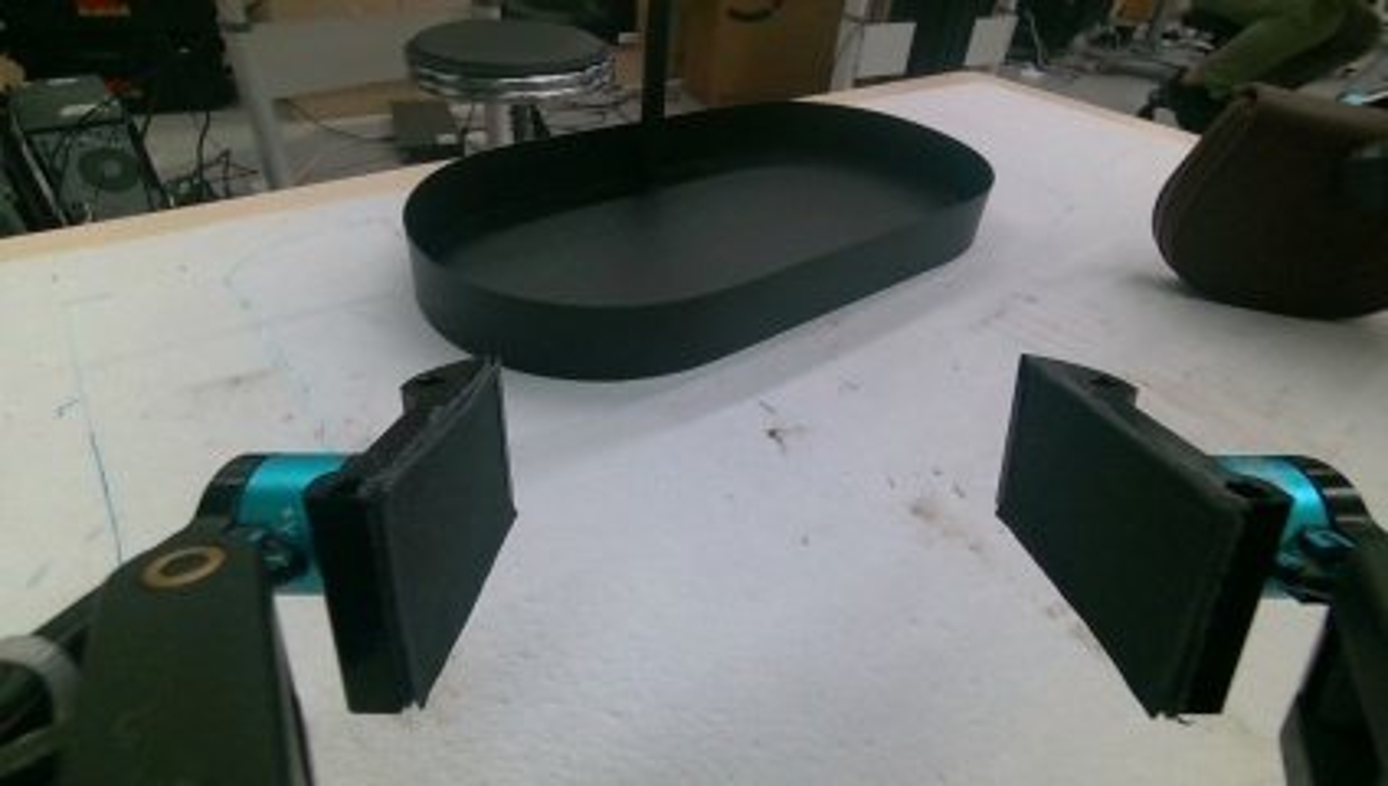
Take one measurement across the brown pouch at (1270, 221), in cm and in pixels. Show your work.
Actual size ≈ 9.9 cm
Endpoints: (1270, 86), (1270, 309)
Size in the image = 309 - 86 = 223 px
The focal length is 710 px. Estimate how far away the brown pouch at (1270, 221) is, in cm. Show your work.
Depth = focal length × actual size / size in the image = 710 × 9.9 / 223 = 31.5 cm
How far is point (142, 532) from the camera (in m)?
0.182
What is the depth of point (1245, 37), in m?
1.802
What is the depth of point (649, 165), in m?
0.370
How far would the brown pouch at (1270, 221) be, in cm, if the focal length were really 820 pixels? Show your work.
Depth = focal length × actual size / size in the image = 820 × 9.9 / 223 = 36.4 cm
